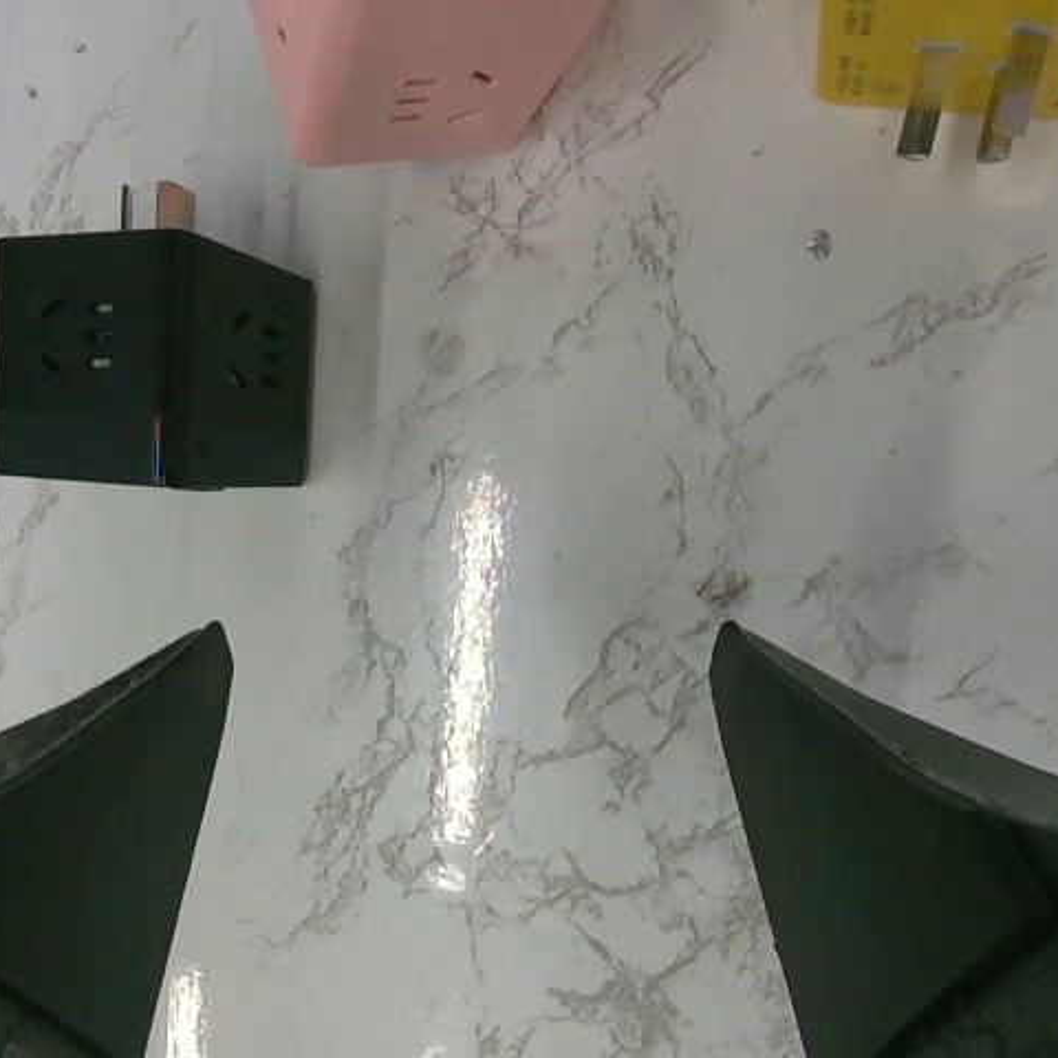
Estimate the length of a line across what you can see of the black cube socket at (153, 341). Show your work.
Actual size ~ 5.7 cm
Opposite edges: (150, 483), (156, 229)
Size in pixels = sqrt((156 - 150)**2 + (483 - 229)**2) = 254 px
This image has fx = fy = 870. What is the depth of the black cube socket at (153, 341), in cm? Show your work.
Depth = focal length * actual size / size in pixels = 870 * 5.7 / 254 = 19.5 cm
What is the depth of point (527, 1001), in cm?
23.4
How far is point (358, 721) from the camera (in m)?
0.248
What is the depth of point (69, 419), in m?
0.202
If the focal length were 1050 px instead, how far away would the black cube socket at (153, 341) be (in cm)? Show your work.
Depth = focal length * actual size / size in pixels = 1050 * 5.7 / 254 = 23.6 cm
